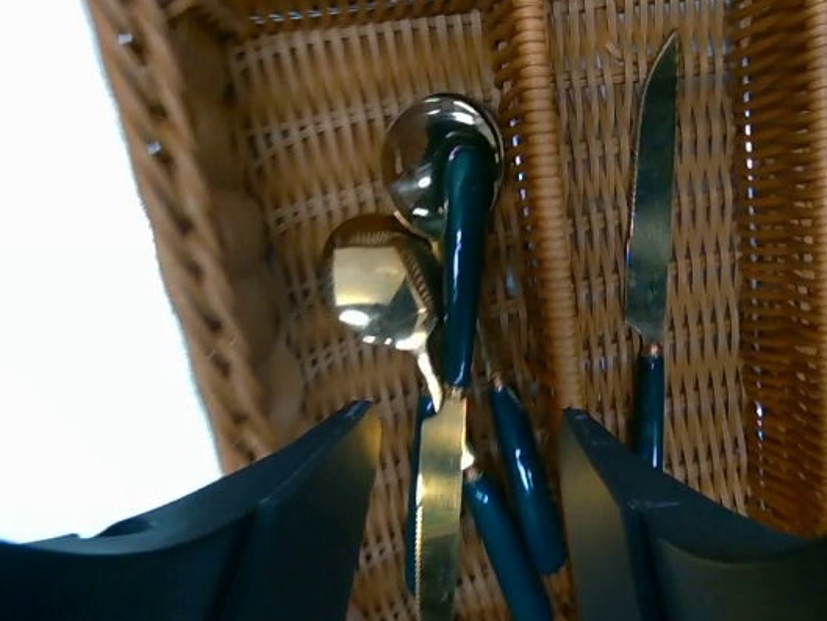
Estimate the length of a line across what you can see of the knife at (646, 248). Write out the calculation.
True span: about 1.7 cm
Edges: (627, 248), (671, 250)
Apparent span = sqrt((671 - 627)^2 + (250 - 248)^2) = 44 px
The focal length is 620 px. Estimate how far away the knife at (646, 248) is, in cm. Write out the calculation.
Depth = focal length * true span / apparent span = 620 * 1.7 / 44 = 24.0 cm
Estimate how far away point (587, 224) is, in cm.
22.7
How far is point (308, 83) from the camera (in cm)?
20.0
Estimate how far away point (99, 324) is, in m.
0.213
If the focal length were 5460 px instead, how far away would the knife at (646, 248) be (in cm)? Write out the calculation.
Depth = focal length * true span / apparent span = 5460 * 1.7 / 44 = 211.0 cm
